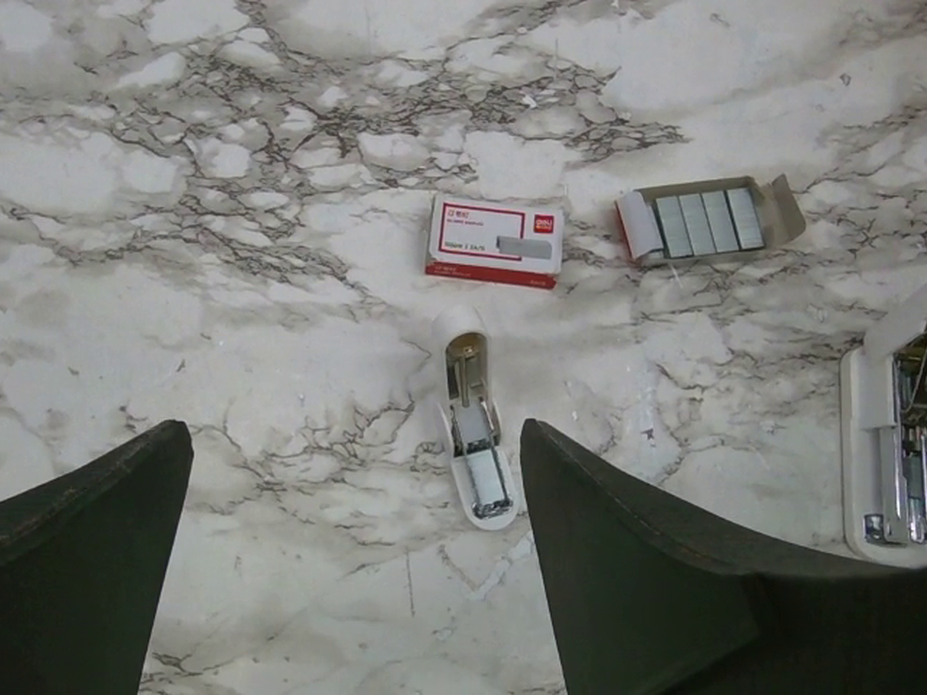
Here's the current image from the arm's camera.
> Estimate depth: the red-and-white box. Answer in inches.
13 inches.
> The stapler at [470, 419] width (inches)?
1 inch.
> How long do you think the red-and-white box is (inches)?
3 inches.
